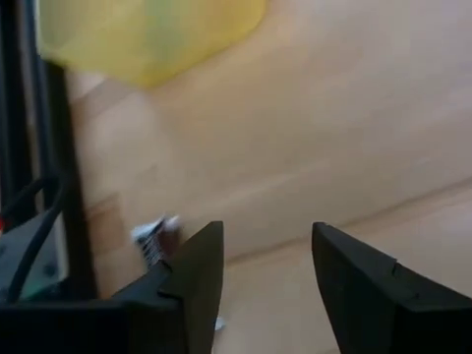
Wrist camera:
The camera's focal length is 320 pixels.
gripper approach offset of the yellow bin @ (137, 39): 9 cm
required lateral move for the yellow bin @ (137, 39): Left
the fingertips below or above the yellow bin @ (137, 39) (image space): Below
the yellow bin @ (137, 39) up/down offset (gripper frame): 7 cm up
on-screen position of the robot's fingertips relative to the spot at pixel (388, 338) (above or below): Above
